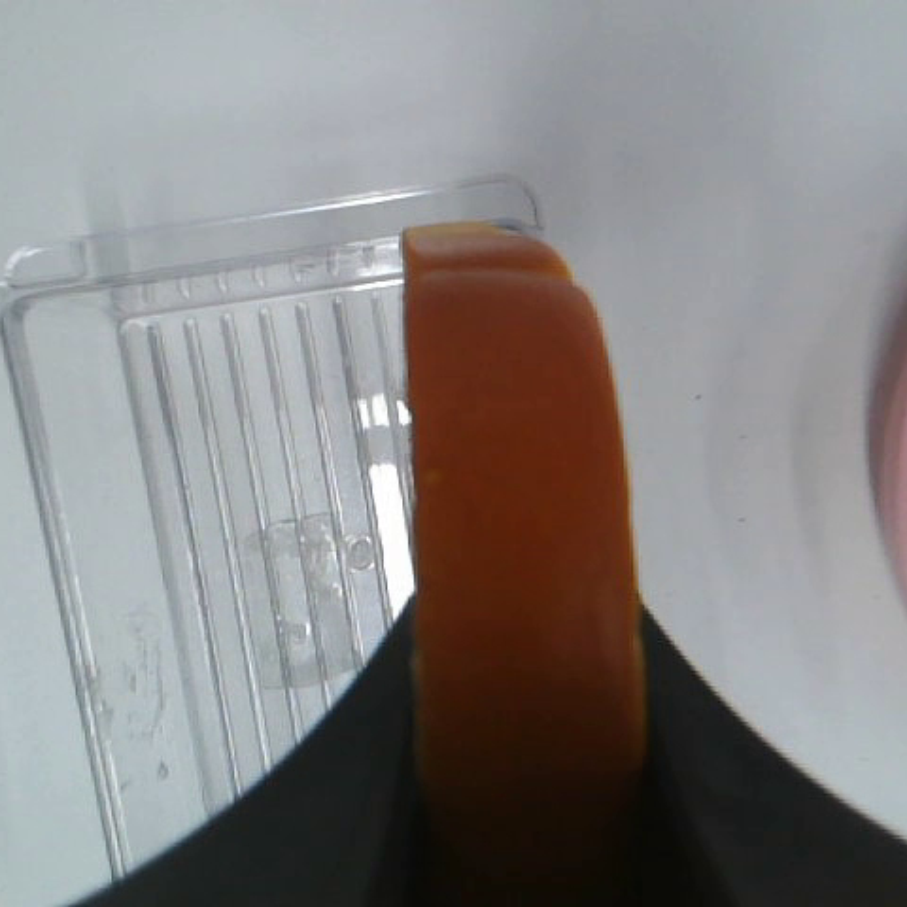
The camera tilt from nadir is 10 degrees.
